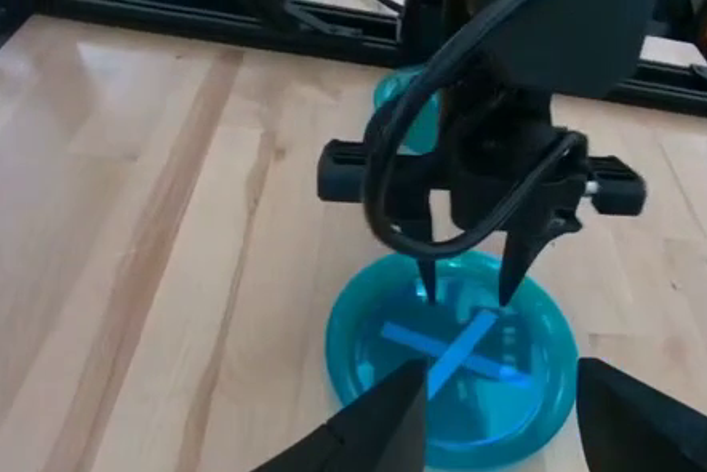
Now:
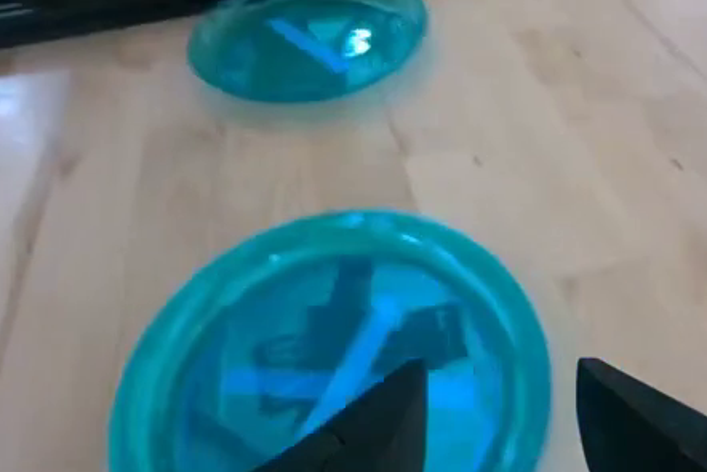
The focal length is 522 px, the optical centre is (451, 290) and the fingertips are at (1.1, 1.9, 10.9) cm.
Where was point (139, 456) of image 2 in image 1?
[336, 362]
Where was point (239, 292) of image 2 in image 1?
[398, 280]
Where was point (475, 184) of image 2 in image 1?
[551, 259]
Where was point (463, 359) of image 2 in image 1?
[526, 359]
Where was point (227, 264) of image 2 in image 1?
[394, 261]
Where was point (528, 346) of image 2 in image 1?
[569, 362]
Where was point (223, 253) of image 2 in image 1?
[389, 252]
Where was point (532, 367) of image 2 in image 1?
[566, 375]
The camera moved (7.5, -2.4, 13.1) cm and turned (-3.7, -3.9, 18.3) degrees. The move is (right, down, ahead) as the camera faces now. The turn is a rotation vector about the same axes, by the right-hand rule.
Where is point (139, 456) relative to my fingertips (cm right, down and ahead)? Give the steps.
Same point in image 1: (336, 362)
Lens distortion: small
Corrected for the turn = (336, 362) rotated by (3.7, 3.9, -18.3) degrees = (395, 354)
Parallax in x = 395 - 139 = 256 px
Pixels from centre = 395 - 451 = -56 px
Depth = (focal length · move right - pixels from centre · move ahead) / parallax = (522 · 7.5 - (-56) · 13.1) / 256 = (3915 - (-733.6)) / 256 = 4648.6 / 256 = 18.2 cm
Right of the camera ≈ -11.0 cm
Down from the camera ≈ 5.9 cm
Offset = (right, down, depth) - fingertips = (-11.0, 5.9, 18.2) - (1.1, 1.9, 10.9) = (-12.1, 4.0, 7.3) cm
Between the fingers? no
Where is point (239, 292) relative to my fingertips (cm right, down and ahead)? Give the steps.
Same point in image 1: (398, 280)
Lens distortion: small
Corrected for the turn = (398, 280) rotated by (3.7, 3.9, -18.3) degrees = (427, 258)
Parallax in x = 427 - 239 = 188 px
Pixels from centre = 427 - 451 = -24 px
Depth = (focal length · move right - pixels from centre · move ahead) / parallax = (522 · 7.5 - (-24) · 13.1) / 188 = (3915 - (-314.4)) / 188 = 4229.4 / 188 = 22.5 cm
Right of the camera = (x - centre x) · depth / focal length = (239 - 451) · 22.5 / 522 = -9.1 cm
Down from the camera = (y - centre y) · depth / focal length = (292 - 290) · 22.5 / 522 = 0.1 cm
Offset = (right, down, depth) - fingertips = (-9.1, 0.1, 22.5) - (1.1, 1.9, 10.9) = (-10.2, -1.8, 11.6) cm
Between the fingers? no
